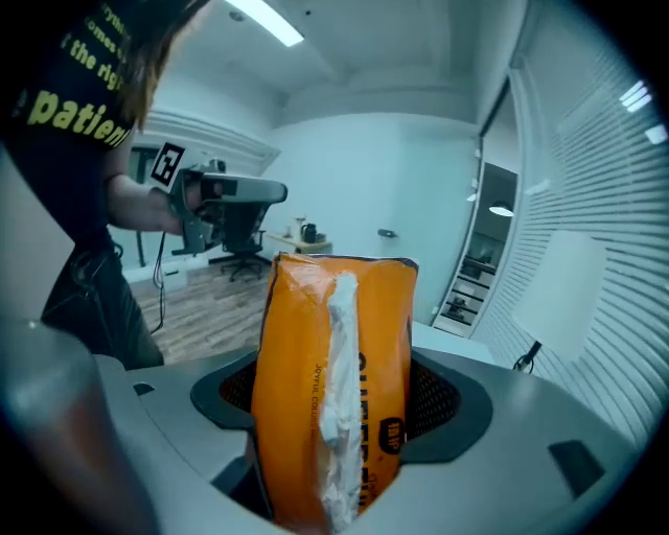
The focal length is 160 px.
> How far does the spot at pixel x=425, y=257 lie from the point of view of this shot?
5.3 feet
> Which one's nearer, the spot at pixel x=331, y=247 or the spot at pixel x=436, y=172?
the spot at pixel x=436, y=172
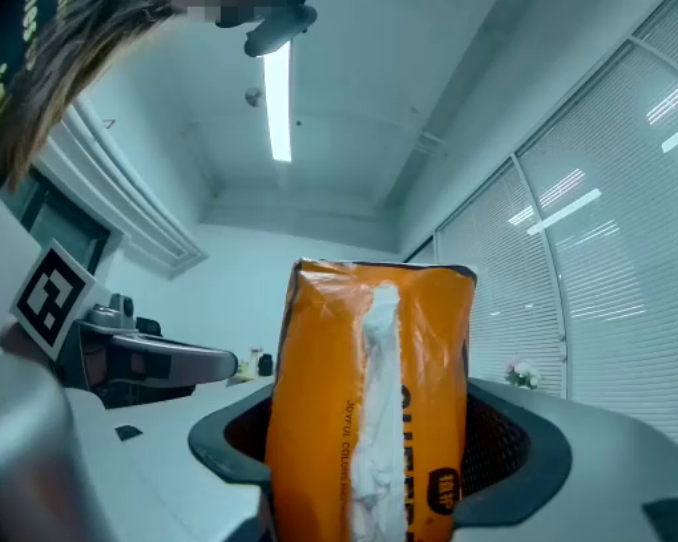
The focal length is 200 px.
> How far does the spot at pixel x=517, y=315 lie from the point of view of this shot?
2.9 feet
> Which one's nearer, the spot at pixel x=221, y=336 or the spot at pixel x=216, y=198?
the spot at pixel x=221, y=336
